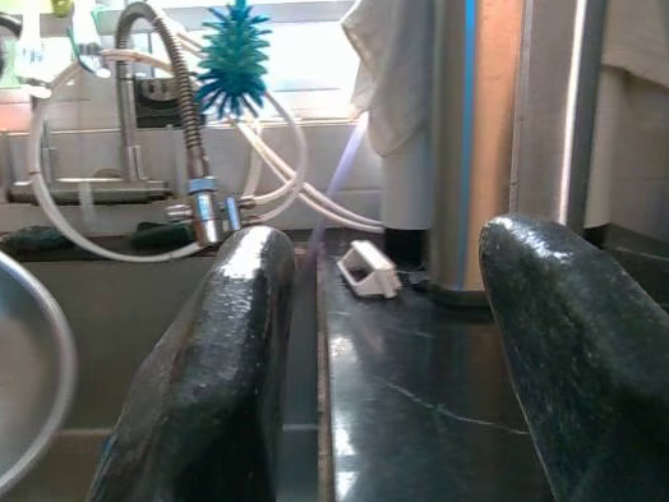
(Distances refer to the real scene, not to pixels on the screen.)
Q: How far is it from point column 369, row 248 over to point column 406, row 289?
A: approx 5.3 cm
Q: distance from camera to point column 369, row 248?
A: 43.5 cm from the camera.
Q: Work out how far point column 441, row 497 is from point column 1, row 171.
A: About 61.8 cm.
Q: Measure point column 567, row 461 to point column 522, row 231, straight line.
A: Estimated: 3.8 cm.
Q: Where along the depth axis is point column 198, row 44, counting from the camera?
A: It's about 42.7 cm away.
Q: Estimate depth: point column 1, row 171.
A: 58.4 cm.
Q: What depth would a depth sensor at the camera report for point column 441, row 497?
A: It's 18.6 cm away.
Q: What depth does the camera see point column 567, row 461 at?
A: Close to 6.8 cm.
